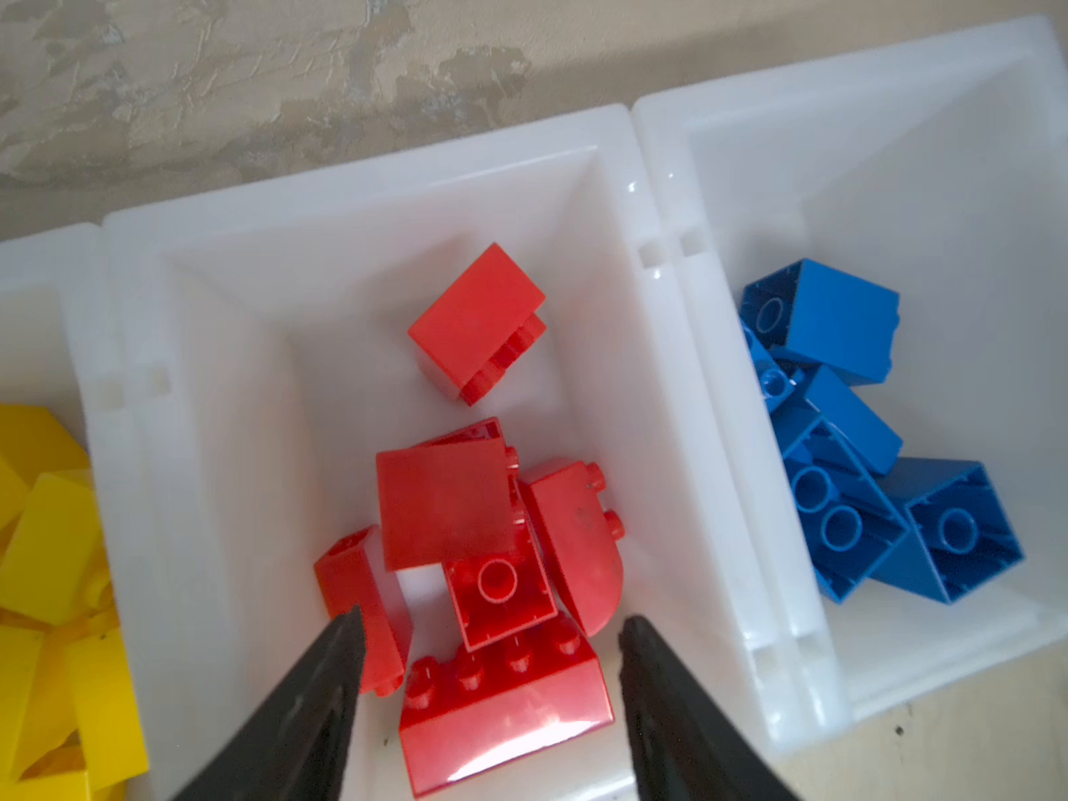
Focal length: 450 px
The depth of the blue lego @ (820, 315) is 154mm.
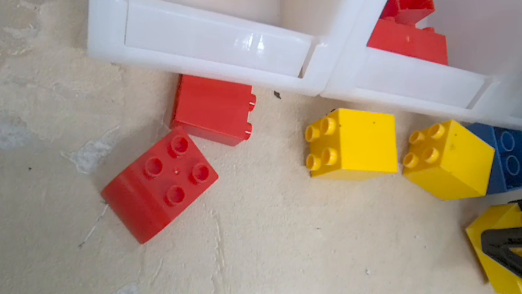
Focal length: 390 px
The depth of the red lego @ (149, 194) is 181mm.
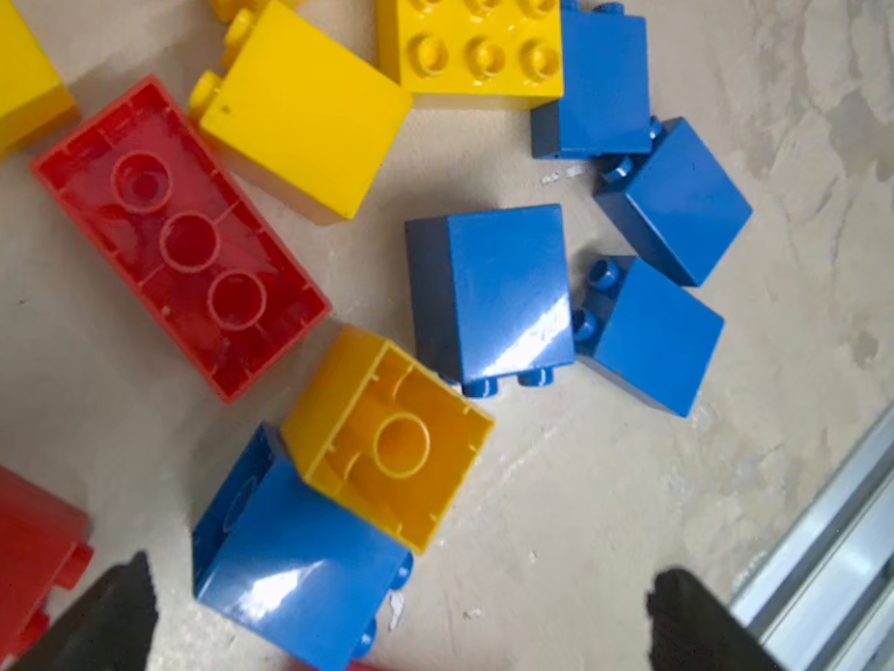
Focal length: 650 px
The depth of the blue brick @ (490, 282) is 158mm.
